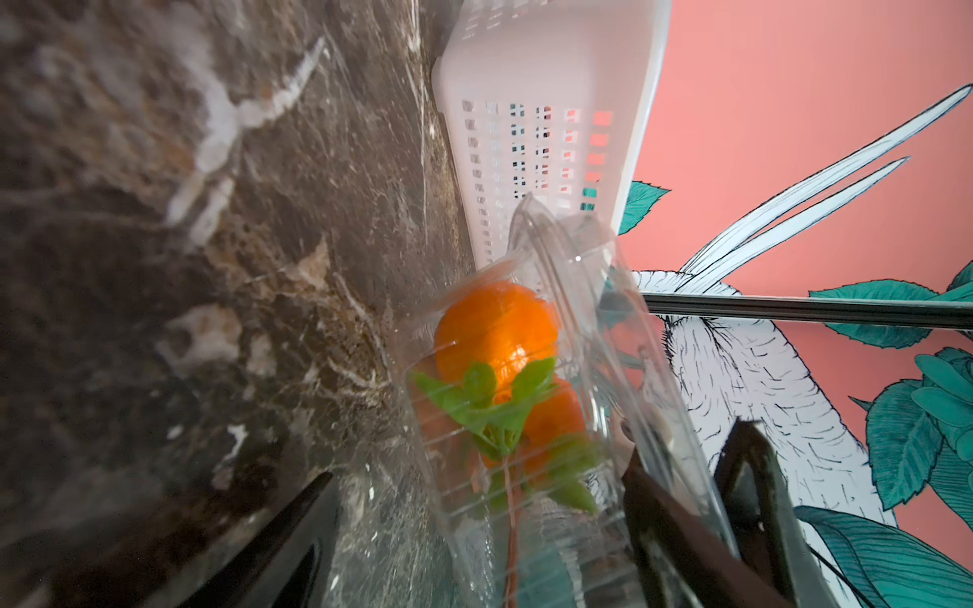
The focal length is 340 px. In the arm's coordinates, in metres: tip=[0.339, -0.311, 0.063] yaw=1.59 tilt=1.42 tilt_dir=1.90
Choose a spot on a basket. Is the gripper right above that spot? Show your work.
Basket: at (526, 78)
Where the gripper would land: (317, 469)
Error right in the picture ≈ 0.105 m
Error up in the picture ≈ 0.139 m
Picture right, in the arm's axes = (cos(yaw), sin(yaw)) = (cos(1.59), sin(1.59)) = (-0.019, 1.000)
Picture up, in the arm's axes = (-sin(yaw), cos(yaw)) = (-1.000, -0.019)
Move = error right × picture right + error up × picture up = 0.105 × (-0.019, 1.000) + 0.139 × (-1.000, -0.019) = (-0.141, 0.102) m
New position = tip + move = (0.339, -0.311) + (-0.141, 0.102) = (0.198, -0.209) m
Length of the move = √((-0.141)² + 0.102²) = 0.174 m
Lined up (within 0.02 m)? 0.174 ≥ 0.02, so no
